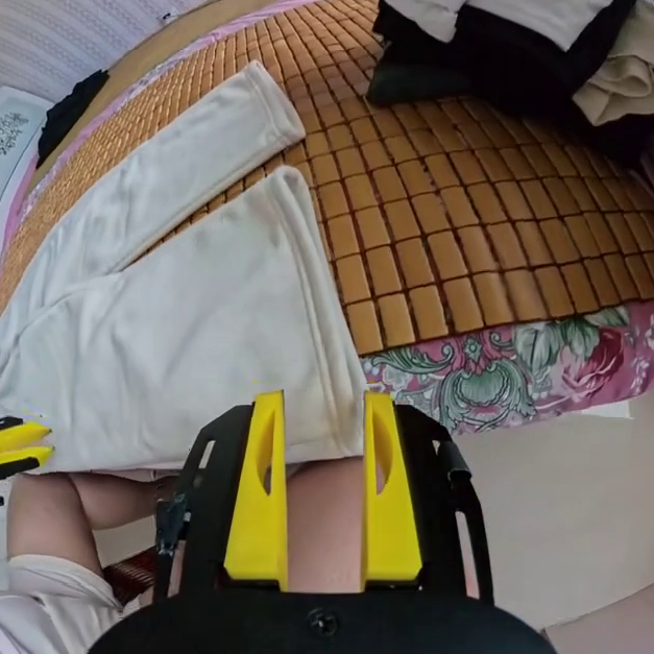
The floral bed skirt seen at <532, 353> — depth?
A: 13 in
B: 7 in
B: 7 in
If you measured from the camera, would the spot at <504, 350> or the spot at <578, 485> be closer?
A: the spot at <504, 350>
B: the spot at <578, 485>
A: the spot at <504, 350>
Estimate how far from the lens the spot at <407, 144> is.
A: 6 in
B: 10 in
B: 10 in
Where along the depth axis is the spot at <411, 160>, counting from the camera?
A: 5 in
B: 9 in
B: 9 in
